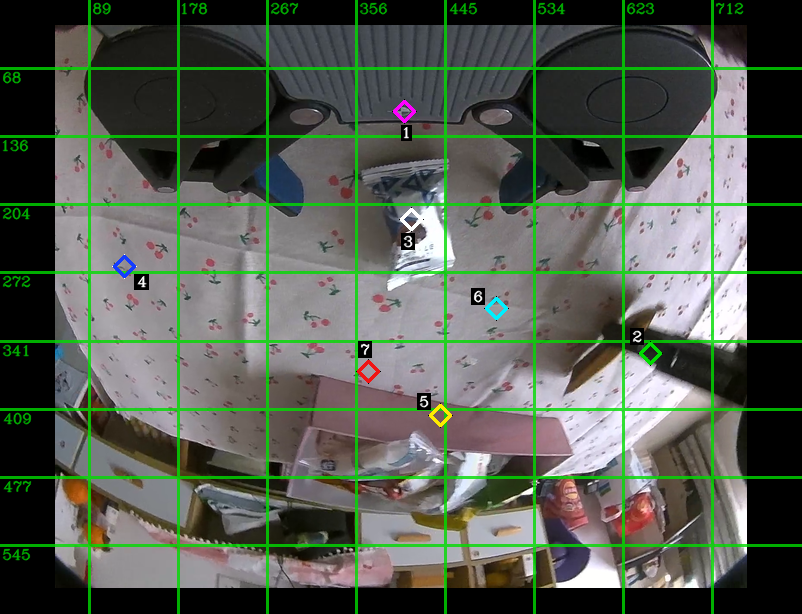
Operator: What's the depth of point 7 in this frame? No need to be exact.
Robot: 233 mm.
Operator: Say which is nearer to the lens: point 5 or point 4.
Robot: Point 4.
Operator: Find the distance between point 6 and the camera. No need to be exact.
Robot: 199 mm.
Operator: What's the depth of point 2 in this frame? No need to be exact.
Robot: 125 mm.
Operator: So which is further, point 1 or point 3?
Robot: Point 3.
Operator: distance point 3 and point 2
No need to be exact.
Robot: 139 mm.
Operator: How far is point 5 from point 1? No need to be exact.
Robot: 238 mm.
